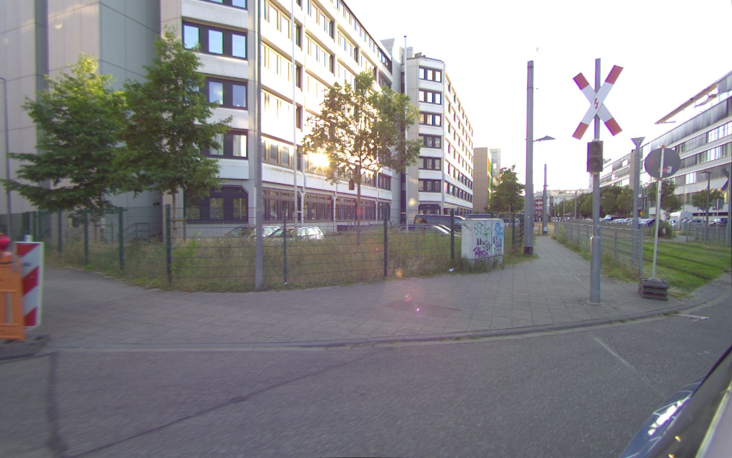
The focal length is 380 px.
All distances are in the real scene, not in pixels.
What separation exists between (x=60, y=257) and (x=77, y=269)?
7.18 ft

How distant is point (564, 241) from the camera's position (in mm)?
23828

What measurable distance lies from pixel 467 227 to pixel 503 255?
2.07 metres

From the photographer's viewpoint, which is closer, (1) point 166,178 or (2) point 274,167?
(1) point 166,178

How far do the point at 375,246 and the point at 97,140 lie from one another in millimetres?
14467

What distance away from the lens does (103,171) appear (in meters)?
16.1

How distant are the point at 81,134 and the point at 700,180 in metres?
92.4

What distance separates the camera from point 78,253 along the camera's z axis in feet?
38.0

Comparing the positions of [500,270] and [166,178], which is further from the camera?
[166,178]

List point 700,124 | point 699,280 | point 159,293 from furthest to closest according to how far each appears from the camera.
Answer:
point 700,124 > point 699,280 > point 159,293

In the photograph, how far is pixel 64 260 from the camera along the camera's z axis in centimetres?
1206

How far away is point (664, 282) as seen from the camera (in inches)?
360

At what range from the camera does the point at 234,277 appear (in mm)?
8371

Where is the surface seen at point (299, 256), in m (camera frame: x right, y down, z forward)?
(-1.56, 0.77, 9.56)

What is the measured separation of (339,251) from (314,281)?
0.89m

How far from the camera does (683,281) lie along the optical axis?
919 centimetres

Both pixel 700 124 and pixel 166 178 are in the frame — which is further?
pixel 700 124

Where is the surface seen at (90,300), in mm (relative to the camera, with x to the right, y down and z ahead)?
(-4909, 1317, 6854)

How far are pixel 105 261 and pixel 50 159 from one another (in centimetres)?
892

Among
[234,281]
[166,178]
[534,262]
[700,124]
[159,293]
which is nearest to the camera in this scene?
[159,293]

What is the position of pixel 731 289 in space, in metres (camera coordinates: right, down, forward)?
(8.10, 1.37, 8.27)

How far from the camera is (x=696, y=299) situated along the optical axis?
24.0ft

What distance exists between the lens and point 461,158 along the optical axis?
2993 inches
